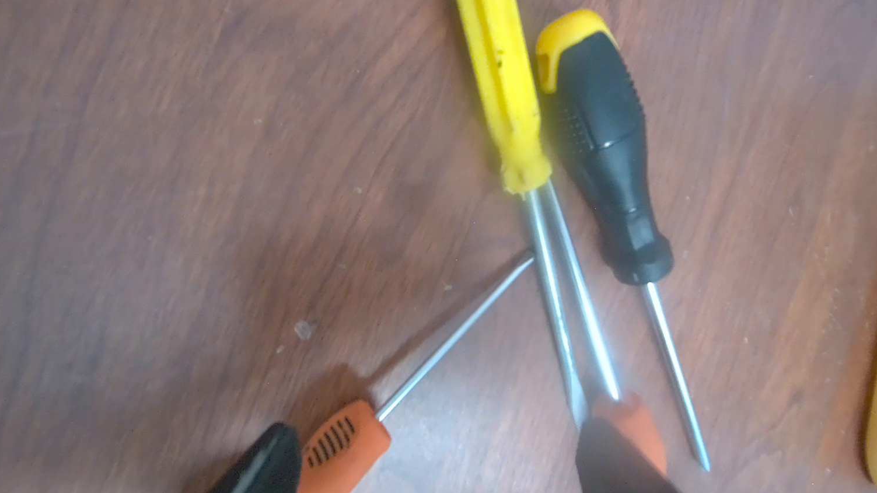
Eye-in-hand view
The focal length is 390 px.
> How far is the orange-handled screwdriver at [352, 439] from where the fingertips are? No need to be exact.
1 in
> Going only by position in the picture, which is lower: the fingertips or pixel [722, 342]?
the fingertips
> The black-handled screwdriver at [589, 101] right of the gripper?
yes
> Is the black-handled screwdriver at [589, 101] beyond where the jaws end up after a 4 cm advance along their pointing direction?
yes
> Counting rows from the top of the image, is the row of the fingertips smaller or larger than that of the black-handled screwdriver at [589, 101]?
larger
